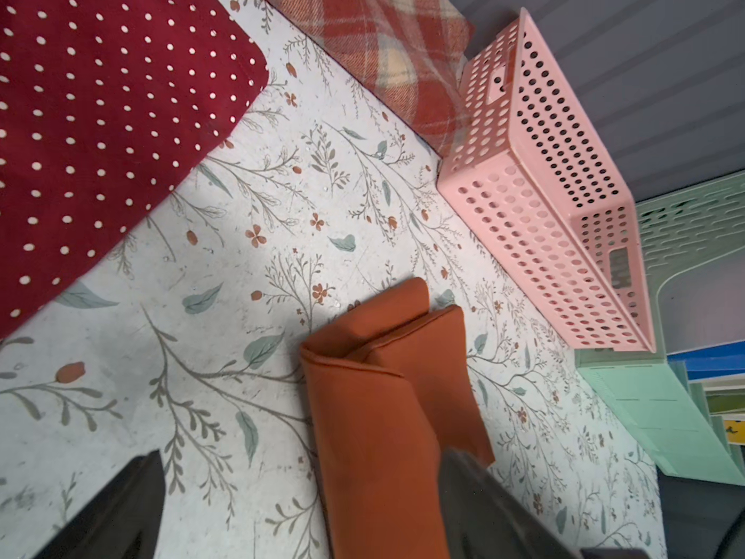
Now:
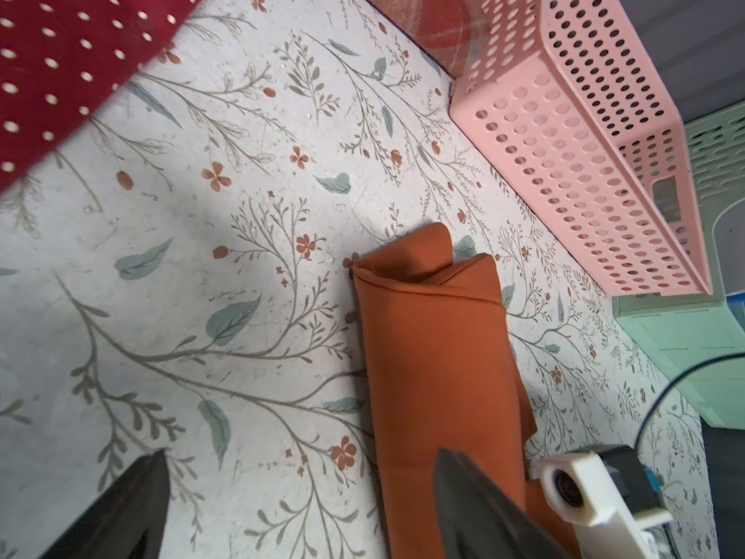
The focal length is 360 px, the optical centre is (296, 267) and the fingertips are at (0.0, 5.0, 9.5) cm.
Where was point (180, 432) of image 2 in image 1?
[222, 435]
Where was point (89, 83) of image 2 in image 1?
[176, 168]
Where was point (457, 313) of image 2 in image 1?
[429, 356]
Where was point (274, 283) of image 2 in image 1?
[294, 322]
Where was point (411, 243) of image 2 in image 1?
[402, 295]
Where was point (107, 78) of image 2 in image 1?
[187, 163]
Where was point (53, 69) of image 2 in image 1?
[156, 159]
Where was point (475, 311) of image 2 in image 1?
[444, 355]
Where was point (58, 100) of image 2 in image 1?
[157, 181]
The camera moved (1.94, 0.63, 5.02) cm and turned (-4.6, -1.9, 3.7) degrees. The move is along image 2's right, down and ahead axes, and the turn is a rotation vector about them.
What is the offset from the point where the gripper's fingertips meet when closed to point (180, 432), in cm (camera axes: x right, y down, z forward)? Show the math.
Same point in image 1: (222, 435)
Lens distortion: small
With the camera's turn undone = (222, 435) rotated by (4.6, 1.9, -3.7) degrees = (246, 404)
Disparity in x = 246 - 180 = 66 px
Pixels from centre = 246 - 296 = -50 px
Depth = (focal length * move right - pixels from centre * move ahead) / disparity = (360 * 1.94 - (-50) * 5.02) / 66 = (698.4 - (-251)) / 66 = 949.4 / 66 = 14.4 cm
Right of the camera: about -4.6 cm
Down from the camera: about 6.2 cm
From the fingertips = (right, down, depth) - fingertips = (-4.6, 6.2, 14.4) - (0.0, 5.0, 9.5) = (-4.6, 1.2, 4.9) cm
Between the fingers? no
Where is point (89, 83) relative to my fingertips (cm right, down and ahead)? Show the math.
Same point in image 1: (176, 168)
Lens distortion: small
With the camera's turn undone = (176, 168) rotated by (4.6, 1.9, -3.7) degrees = (179, 145)
Disparity in x = 179 - 89 = 90 px
Pixels from centre = 179 - 296 = -117 px
Depth = (focal length * move right - pixels from centre * move ahead) / disparity = (360 * 1.94 - (-117) * 5.02) / 90 = (698.4 - (-587.34)) / 90 = 1285.74 / 90 = 14.3 cm
Right of the camera: about -8.3 cm
Down from the camera: about -6.8 cm
From the fingertips = (right, down, depth) - fingertips = (-8.3, -6.8, 14.3) - (0.0, 5.0, 9.5) = (-8.3, -11.8, 4.8) cm
Between the fingers? no
